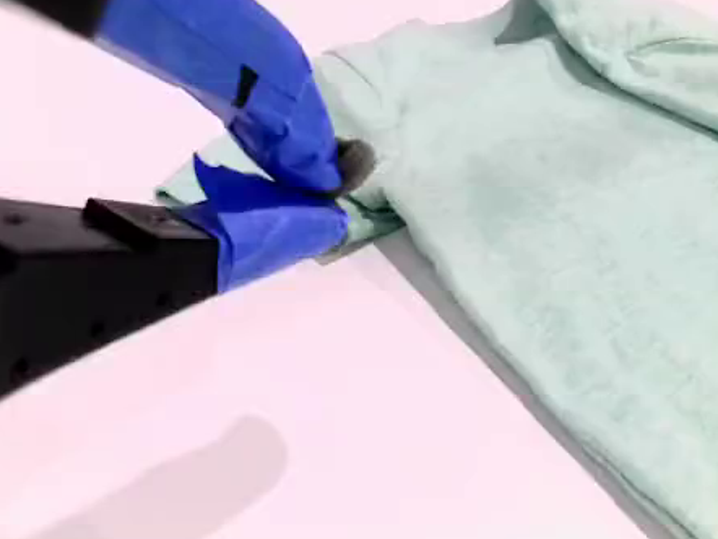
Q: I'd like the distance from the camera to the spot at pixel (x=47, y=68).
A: 11.2 inches
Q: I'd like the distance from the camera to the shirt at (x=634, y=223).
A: 7.1 inches
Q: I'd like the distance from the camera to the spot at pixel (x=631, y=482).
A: 4.9 inches
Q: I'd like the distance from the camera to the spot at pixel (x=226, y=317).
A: 6.6 inches
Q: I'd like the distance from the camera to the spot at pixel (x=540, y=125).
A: 8.8 inches
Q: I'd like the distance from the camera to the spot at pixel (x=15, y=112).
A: 10.0 inches
